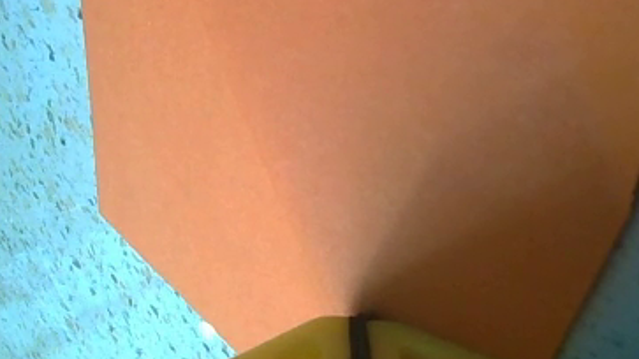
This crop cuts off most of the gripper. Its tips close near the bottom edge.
(1) My fingers need to get to the paper located at (372, 76). Left or right, up or down, forward or back, by how much each in centimetres?
Solution: 0.0 cm right / 4.1 cm up / 0.2 cm forward
